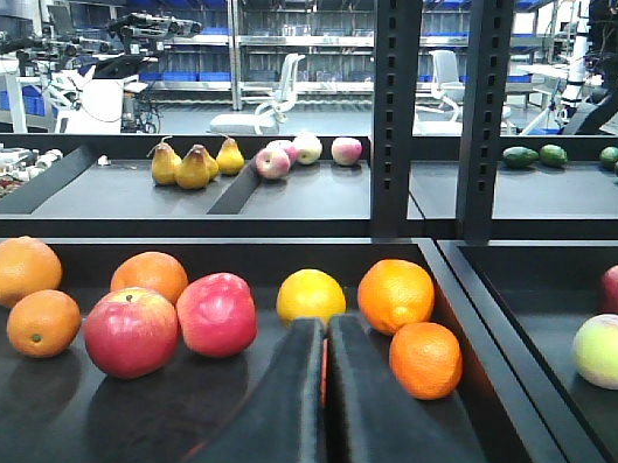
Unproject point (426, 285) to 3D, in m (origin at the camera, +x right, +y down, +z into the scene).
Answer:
(0.140, 0.063, 0.684)

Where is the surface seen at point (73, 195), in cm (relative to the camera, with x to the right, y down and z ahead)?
(-50.7, -7.9, 127.2)

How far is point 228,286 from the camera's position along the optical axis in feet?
2.10

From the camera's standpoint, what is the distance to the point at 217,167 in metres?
1.40

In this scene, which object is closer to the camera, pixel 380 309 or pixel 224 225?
pixel 380 309

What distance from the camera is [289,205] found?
47.43 inches

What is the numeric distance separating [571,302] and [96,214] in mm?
868

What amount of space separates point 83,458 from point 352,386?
49.9 cm

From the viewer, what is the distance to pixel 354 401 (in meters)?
0.08

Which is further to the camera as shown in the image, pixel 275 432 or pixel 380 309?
pixel 380 309

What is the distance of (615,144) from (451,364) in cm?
122.7

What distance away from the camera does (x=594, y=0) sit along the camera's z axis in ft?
7.69

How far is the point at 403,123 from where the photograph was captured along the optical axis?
0.80 meters

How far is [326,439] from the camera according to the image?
0.11 metres

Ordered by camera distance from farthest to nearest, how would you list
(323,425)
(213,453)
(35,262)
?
(35,262) → (323,425) → (213,453)

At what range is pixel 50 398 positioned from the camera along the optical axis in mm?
593

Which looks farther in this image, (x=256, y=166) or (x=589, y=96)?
(x=589, y=96)

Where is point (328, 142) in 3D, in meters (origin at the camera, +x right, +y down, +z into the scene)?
(0.055, -0.240, 1.553)

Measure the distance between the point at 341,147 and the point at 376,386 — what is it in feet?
4.67

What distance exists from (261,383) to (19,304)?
651mm

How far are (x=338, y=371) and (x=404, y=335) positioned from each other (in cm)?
50.5

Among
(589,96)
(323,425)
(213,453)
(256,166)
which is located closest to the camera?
(213,453)

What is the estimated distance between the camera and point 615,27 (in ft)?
7.36
